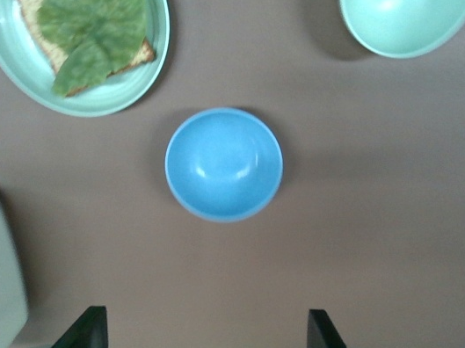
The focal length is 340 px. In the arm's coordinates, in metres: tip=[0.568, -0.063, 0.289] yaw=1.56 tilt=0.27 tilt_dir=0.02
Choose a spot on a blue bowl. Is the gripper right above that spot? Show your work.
Blue bowl: at (223, 163)
Where the gripper would land: (219, 167)
Gap right in the picture ~ 0.005 m
Gap up in the picture ~ 0.004 m
Picture right, in the arm's axes = (cos(yaw), sin(yaw)) = (cos(1.56), sin(1.56)) = (0.011, 1.000)
Picture up, in the arm's axes = (-sin(yaw), cos(yaw)) = (-1.000, 0.011)
Move = gap right * picture right + gap up * picture up = 0.005 * (0.011, 1.000) + 0.004 * (-1.000, 0.011) = (-0.004, 0.005) m
Target = tip + move = (0.568, -0.063) + (-0.004, 0.005) = (0.564, -0.058) m
Length of the move = sqrt((-0.004)**2 + 0.005**2) = 0.006 m
Lined up (within 0.02 m)? 0.006 < 0.02, so yes
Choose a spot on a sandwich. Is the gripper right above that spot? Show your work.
Sandwich: at (89, 27)
Where the gripper would land: (219, 167)
Gap right in the picture ~ -0.133 m
Gap up in the picture ~ 0.162 m
Picture right, in the arm's axes = (cos(yaw), sin(yaw)) = (cos(1.56), sin(1.56)) = (0.011, 1.000)
Picture up, in the arm's axes = (-sin(yaw), cos(yaw)) = (-1.000, 0.011)
Move = gap right * picture right + gap up * picture up = -0.133 * (0.011, 1.000) + 0.162 * (-1.000, 0.011) = (-0.163, -0.131) m
Target = tip + move = (0.568, -0.063) + (-0.163, -0.131) = (0.405, -0.194) m
Length of the move = sqrt((-0.163)**2 + (-0.131)**2) = 0.209 m
Lined up (within 0.02 m)? 0.209 >= 0.02, so no
